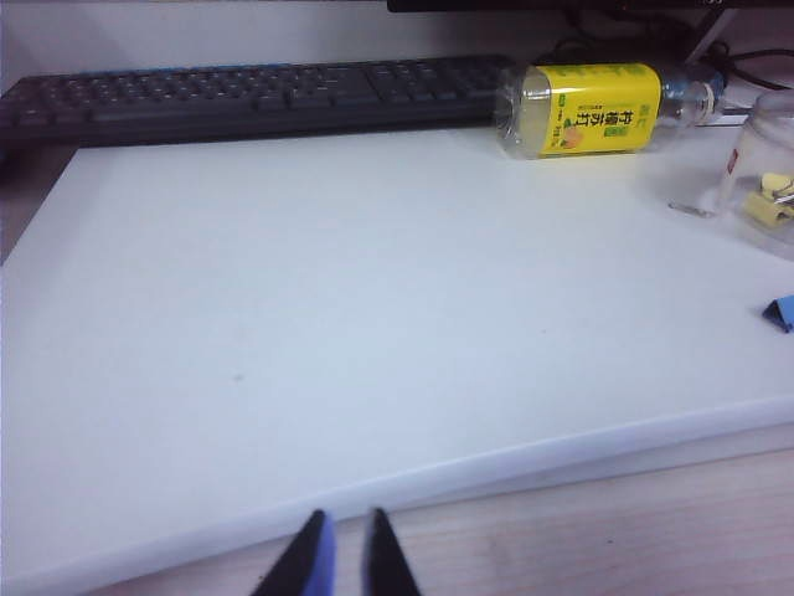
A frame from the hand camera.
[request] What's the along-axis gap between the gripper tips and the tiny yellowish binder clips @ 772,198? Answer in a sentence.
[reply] Looking down the gripper's axis, the fingertips are behind the tiny yellowish binder clips @ 772,198 by 25.7 centimeters.
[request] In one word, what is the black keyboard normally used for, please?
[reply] Typing
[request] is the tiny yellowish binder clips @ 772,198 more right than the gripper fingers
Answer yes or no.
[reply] yes
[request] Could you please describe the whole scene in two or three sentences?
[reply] A mostly empty white board or mat lies on a light wood-grain surface, with the dark tips of a gripper visible at the bottom. Along the back are a black keyboard and a clear bottle with a yellow label lying on its side. At the right edge there is a clear container with yellow clips inside, and a small blue and black object nearby.
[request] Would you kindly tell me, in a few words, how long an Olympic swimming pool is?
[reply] 50 metres
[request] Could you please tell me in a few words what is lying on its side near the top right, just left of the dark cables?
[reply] A clear bottle with a yellow label
